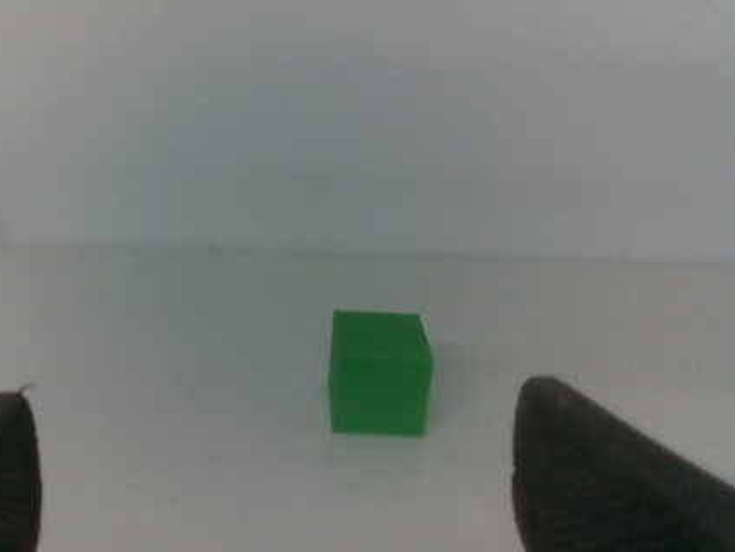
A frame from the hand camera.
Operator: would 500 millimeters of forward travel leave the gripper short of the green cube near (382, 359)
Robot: No.
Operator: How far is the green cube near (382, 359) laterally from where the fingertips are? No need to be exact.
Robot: Right 7 centimeters.
